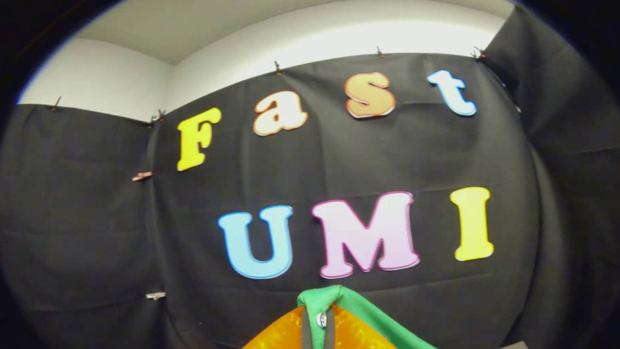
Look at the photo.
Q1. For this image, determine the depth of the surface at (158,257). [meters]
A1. 0.885 meters

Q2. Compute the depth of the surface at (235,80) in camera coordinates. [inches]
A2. 45.5 inches

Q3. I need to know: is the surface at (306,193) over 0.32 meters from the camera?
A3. yes

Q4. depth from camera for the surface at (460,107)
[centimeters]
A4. 72.5 centimeters

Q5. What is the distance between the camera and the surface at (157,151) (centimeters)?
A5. 111.4 centimeters

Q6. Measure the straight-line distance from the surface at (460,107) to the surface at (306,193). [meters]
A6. 0.739 meters

